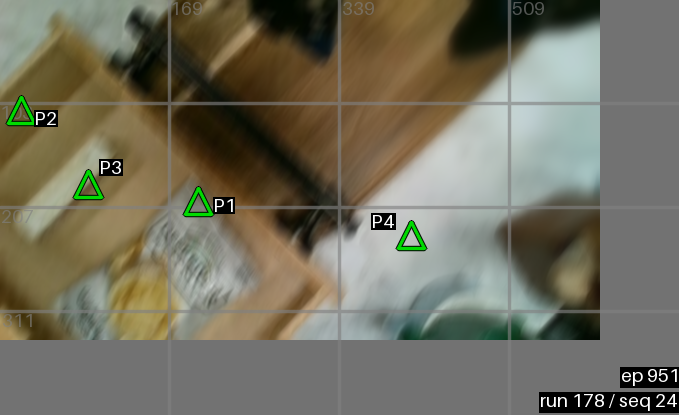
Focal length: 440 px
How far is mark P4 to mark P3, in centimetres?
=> Approx. 34.5 cm
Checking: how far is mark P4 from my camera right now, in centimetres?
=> Approx. 48.8 cm
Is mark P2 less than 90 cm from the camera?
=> Yes
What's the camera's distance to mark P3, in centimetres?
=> Approx. 44.3 cm
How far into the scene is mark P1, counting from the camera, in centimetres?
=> Approx. 45.2 cm
